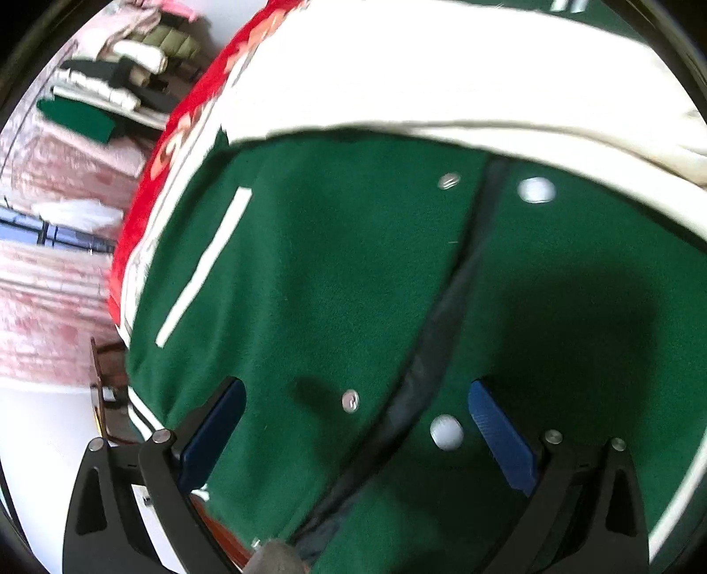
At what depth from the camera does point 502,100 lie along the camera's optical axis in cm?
9.9

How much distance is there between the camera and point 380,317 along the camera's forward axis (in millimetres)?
124

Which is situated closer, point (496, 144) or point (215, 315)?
point (496, 144)

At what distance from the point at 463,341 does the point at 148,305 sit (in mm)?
272

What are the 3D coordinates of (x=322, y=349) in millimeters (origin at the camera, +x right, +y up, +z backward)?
(-15, -26, -132)

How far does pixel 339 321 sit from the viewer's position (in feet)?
0.433

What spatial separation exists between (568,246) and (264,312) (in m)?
0.158

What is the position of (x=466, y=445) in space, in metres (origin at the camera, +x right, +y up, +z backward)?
(0.047, -0.063, -0.095)

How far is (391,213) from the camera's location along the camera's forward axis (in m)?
0.132

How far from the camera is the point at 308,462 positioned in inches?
4.69

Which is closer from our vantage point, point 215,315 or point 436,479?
point 436,479

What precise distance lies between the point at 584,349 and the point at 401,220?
0.341ft

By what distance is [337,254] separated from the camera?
0.460 feet

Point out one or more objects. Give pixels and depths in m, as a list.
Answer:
- snap (349, 401): 0.119 m
- green varsity jacket (318, 274): 0.141 m

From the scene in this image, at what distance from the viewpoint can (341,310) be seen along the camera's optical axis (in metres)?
0.133

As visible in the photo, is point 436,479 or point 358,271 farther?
point 358,271

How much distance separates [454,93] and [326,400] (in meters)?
0.176

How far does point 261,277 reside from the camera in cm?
15.5
